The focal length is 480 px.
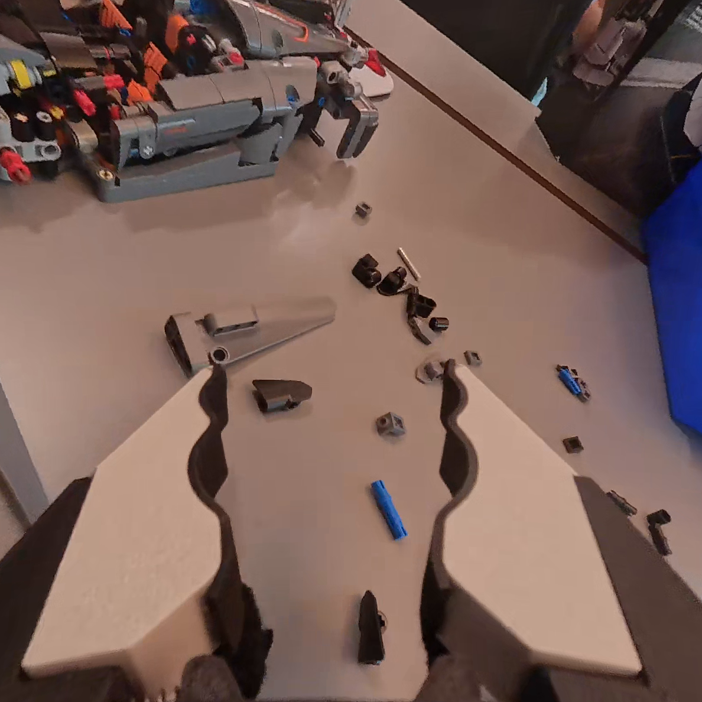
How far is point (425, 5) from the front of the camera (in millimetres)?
1047

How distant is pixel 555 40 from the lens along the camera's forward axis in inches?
37.65

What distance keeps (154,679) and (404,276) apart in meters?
0.237

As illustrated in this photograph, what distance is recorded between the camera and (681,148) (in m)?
0.470

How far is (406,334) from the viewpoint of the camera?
254 millimetres

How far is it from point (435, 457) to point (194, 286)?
131 mm

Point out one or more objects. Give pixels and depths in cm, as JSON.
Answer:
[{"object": "grey cube", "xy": [390, 423], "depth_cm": 20.3}, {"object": "blue pin", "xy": [389, 510], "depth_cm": 17.9}]

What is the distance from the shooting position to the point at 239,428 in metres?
0.178

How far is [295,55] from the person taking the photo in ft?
0.887

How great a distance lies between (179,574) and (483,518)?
0.164 feet

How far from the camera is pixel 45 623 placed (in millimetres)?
58

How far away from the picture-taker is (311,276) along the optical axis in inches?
9.76

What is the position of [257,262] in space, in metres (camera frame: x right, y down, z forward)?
(-0.046, -0.041, 0.237)

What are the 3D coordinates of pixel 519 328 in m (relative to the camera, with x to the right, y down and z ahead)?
(0.103, -0.011, 0.302)
